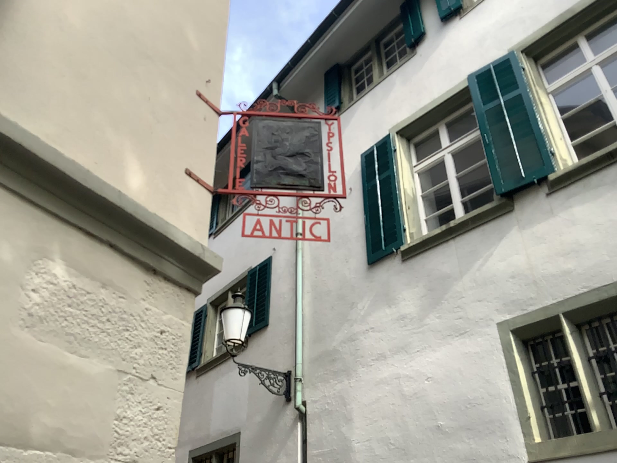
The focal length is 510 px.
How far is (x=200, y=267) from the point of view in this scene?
2.34 meters

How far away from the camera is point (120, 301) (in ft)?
6.36

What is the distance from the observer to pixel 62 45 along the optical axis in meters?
2.08

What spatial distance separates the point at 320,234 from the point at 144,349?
3.45 ft

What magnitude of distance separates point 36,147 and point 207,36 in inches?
65.2

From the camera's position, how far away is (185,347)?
85.4 inches

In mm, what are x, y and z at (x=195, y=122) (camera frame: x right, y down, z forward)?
(-577, -580, 2730)

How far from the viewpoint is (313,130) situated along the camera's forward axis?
9.48 ft

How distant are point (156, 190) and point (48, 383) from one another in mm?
961

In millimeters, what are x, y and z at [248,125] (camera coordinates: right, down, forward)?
(-314, -604, 2912)

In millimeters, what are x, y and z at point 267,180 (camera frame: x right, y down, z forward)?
(-191, -269, 2709)

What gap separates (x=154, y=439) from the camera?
1.88m

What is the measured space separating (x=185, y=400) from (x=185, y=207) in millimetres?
871

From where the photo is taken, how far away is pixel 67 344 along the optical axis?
1.69 metres

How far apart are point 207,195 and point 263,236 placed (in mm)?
359

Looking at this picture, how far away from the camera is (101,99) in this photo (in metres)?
2.18

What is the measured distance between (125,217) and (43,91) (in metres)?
0.55

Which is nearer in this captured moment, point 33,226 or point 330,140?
point 33,226

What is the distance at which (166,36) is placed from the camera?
2732mm
